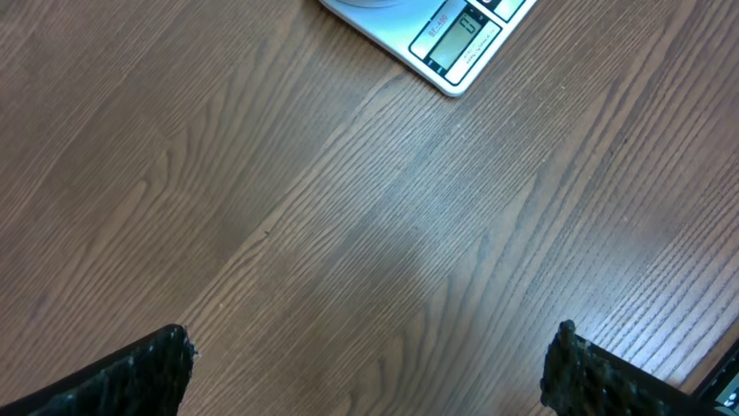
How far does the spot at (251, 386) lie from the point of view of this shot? Looks like 0.339 meters.
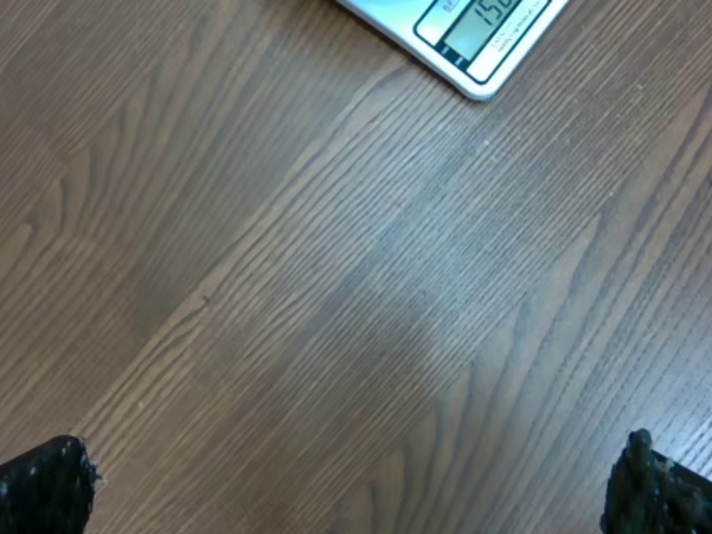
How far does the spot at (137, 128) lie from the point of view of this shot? Looks like 0.365 meters.
